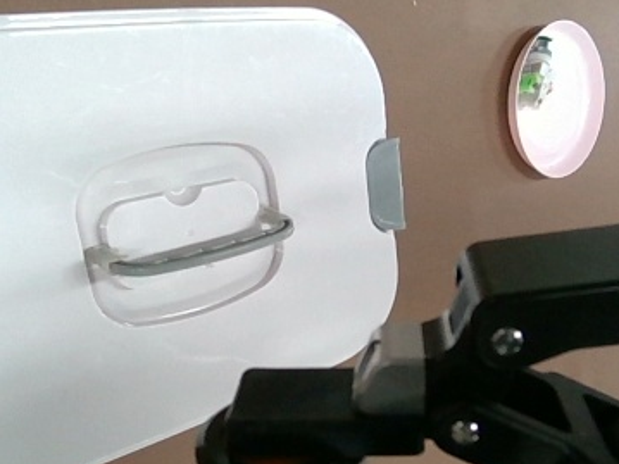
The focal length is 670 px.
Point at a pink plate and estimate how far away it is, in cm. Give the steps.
Position in the image: (556, 135)
Edge pixels: (556, 21), (556, 176)
Apparent size = 176 - 21 = 155 px
Physical size ≈ 18.3 cm
Distance = focal length * physical size / apparent size = 670 * 18.3 / 155 = 79.1 cm
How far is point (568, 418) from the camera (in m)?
0.159
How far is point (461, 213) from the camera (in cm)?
75.9
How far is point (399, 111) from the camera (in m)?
0.675
